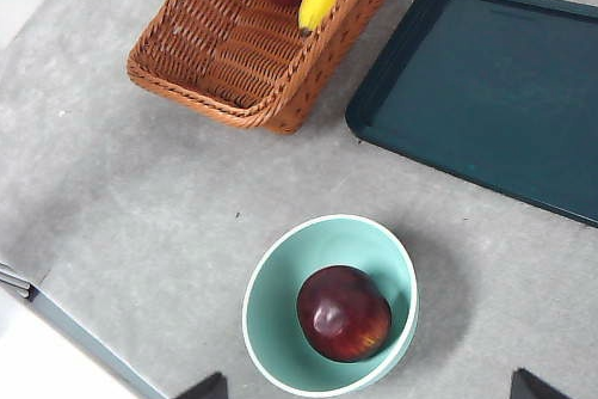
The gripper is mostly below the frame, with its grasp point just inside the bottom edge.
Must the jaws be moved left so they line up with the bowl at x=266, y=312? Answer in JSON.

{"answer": true}

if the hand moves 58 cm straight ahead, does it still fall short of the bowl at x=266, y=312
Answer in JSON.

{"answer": false}

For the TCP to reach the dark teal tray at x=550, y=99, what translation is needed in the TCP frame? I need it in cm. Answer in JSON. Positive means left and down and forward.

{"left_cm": -13.2, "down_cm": -3.8, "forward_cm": 30.5}

